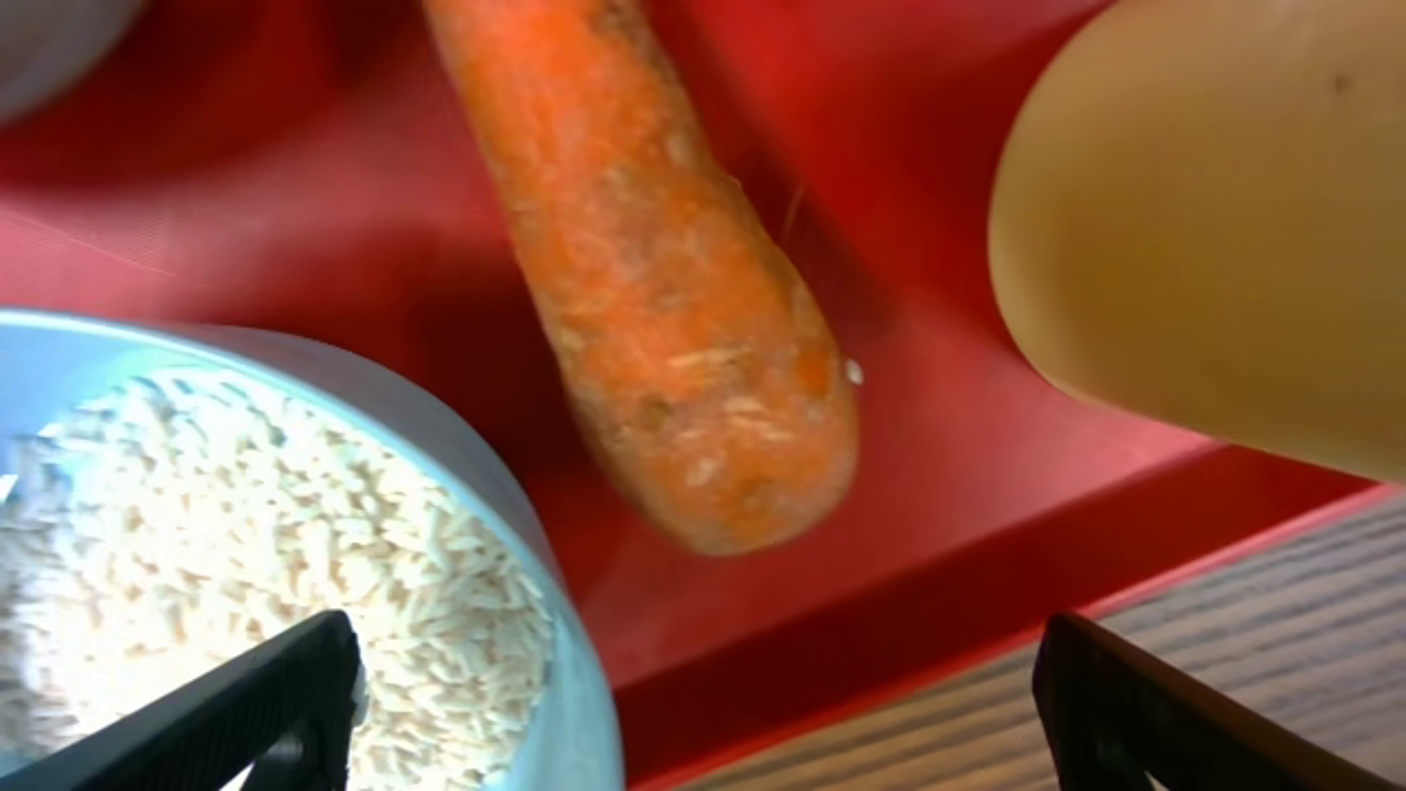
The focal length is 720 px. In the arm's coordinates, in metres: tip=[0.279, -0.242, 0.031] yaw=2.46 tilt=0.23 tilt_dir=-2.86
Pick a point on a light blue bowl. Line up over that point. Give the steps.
Light blue bowl: at (71, 354)
Spot straight below the gripper: (671, 523)
Gap right in the picture ≈ -0.089 m
Gap up in the picture ≈ 0.036 m
Picture right, in the arm's axes = (cos(yaw), sin(yaw)) = (cos(2.46), sin(2.46)) = (-0.777, 0.630)
Picture up, in the arm's axes = (-sin(yaw), cos(yaw)) = (-0.630, -0.777)
Move = gap right · picture right + gap up · picture up = -0.089 · (-0.777, 0.630) + 0.036 · (-0.630, -0.777) = (0.046, -0.084) m
New position = tip + move = (0.279, -0.242) + (0.046, -0.084) = (0.325, -0.326) m
Length of the move = √(0.046² + (-0.084)²) = 0.096 m
Already lined up (within 0.02 m)? 0.096 ≥ 0.02, so no
